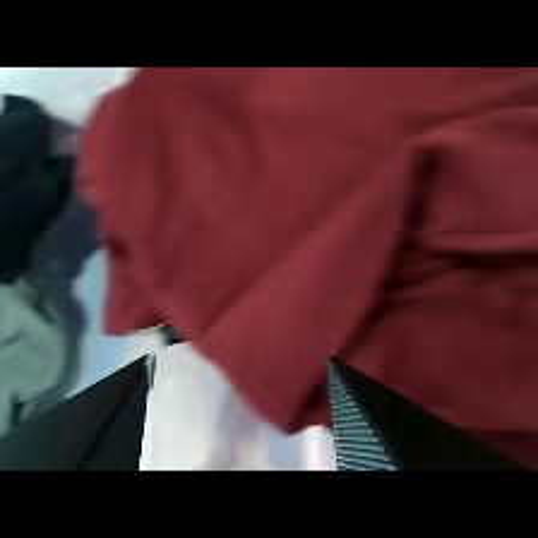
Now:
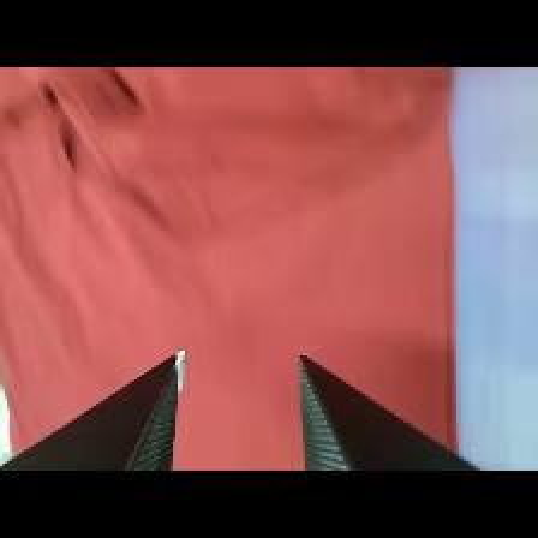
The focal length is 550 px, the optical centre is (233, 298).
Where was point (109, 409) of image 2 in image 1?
on the gripper
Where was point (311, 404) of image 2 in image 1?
on the gripper
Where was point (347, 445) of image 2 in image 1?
on the gripper
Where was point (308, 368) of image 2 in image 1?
on the gripper
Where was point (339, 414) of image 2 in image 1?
on the gripper
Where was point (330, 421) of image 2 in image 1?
on the gripper
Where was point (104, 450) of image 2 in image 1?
on the gripper
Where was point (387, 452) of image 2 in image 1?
on the gripper
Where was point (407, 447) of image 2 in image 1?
on the gripper
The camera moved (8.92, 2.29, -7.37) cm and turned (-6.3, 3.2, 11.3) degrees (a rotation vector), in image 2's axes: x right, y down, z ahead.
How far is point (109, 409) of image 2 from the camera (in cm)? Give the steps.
Same point in image 1: it moves with the camera, so can't triangulate
Depth by eye ~ 12.5 cm
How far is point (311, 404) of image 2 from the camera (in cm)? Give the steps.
Same point in image 1: it moves with the camera, so can't triangulate
Depth by eye ~ 14.7 cm
